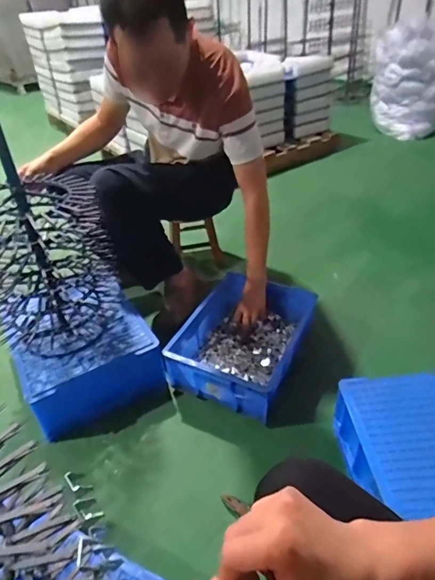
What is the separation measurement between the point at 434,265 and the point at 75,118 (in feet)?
7.07

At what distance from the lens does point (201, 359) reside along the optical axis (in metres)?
1.14

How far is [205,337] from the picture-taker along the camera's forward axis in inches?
46.99

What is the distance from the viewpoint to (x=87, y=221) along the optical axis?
94.3 centimetres

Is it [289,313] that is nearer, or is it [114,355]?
[114,355]

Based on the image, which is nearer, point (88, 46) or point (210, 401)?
point (210, 401)

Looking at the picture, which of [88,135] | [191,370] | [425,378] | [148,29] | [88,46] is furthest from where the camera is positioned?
[88,46]

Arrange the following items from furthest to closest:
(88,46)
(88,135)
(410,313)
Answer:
(88,46)
(410,313)
(88,135)

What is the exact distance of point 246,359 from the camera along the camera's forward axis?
1126mm

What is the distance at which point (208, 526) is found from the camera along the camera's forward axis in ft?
2.78

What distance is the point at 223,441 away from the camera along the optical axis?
0.98 meters

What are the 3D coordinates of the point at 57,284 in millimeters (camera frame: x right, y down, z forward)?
(-368, -13, 932)

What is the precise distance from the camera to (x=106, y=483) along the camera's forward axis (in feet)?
3.08

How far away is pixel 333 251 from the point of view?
142.9 cm

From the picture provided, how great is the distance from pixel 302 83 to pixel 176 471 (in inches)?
73.34

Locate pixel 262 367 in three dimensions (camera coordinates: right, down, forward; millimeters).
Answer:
(123, 211, 1101)

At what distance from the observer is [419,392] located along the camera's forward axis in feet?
2.84

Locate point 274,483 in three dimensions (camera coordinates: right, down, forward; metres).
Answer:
(0.070, 0.240, 0.501)

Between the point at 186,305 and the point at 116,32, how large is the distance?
78.7cm

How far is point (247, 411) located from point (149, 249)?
1.953ft

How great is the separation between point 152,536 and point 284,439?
1.234ft

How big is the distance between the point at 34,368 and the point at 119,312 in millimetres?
258
